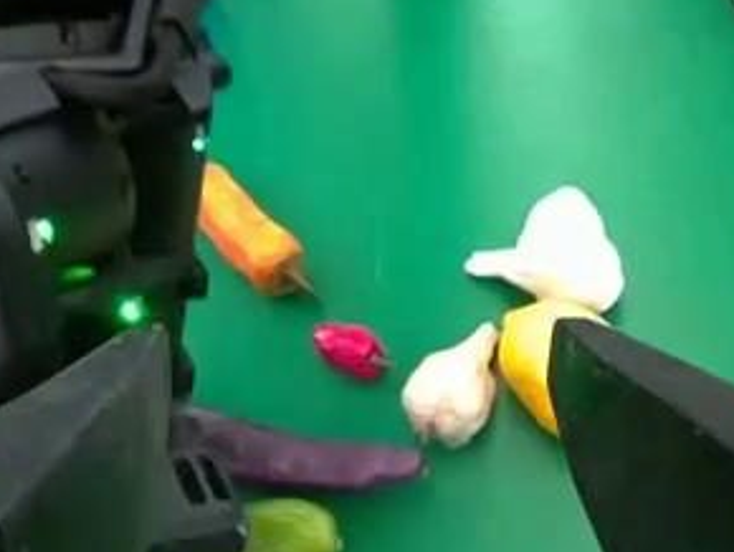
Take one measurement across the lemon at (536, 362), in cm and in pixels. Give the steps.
True span: about 4.7 cm
Edge pixels: (522, 401), (559, 302)
Apparent span = sqrt((559 - 522)^2 + (401 - 302)^2) = 106 px
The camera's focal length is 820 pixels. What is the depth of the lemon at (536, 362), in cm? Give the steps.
Distance from the camera = focal length * true span / apparent span = 820 * 4.7 / 106 = 36.4 cm
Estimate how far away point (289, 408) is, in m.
0.423
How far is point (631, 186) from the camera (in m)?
0.442
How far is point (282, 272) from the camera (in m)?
0.451
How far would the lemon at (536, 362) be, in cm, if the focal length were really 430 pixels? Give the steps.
Distance from the camera = focal length * true span / apparent span = 430 * 4.7 / 106 = 19.1 cm
